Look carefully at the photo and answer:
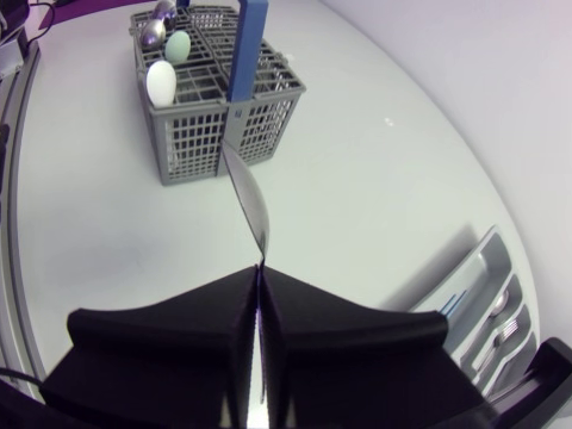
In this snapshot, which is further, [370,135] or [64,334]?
[370,135]

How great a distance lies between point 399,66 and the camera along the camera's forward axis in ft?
2.16

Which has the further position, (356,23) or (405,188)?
(356,23)

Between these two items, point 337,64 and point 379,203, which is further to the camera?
point 337,64

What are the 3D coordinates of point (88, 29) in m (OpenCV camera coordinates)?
(-0.435, -0.416, 0.378)

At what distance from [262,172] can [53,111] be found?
34.1 centimetres

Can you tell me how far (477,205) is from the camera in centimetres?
46.6

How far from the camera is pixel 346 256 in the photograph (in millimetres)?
317

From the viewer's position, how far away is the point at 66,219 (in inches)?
8.96

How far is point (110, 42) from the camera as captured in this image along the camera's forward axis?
37.1 cm

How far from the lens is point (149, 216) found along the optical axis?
0.27 meters

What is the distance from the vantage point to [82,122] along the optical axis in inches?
11.17

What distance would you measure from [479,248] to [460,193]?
17.1 centimetres

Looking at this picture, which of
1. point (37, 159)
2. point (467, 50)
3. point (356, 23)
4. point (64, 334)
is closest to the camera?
point (64, 334)

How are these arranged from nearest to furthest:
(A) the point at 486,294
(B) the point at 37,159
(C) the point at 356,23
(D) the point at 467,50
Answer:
(B) the point at 37,159, (A) the point at 486,294, (D) the point at 467,50, (C) the point at 356,23

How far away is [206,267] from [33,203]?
0.759ft

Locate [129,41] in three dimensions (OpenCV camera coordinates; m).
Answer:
(-0.302, -0.341, 0.386)

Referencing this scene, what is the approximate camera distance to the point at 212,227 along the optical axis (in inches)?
11.15

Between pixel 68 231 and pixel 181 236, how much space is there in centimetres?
13.3

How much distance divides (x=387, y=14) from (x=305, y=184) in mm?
669

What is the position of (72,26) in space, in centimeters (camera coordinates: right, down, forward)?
(-49.8, -44.5, 37.0)

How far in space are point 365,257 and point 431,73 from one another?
0.59 m

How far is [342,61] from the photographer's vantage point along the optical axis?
0.54 meters
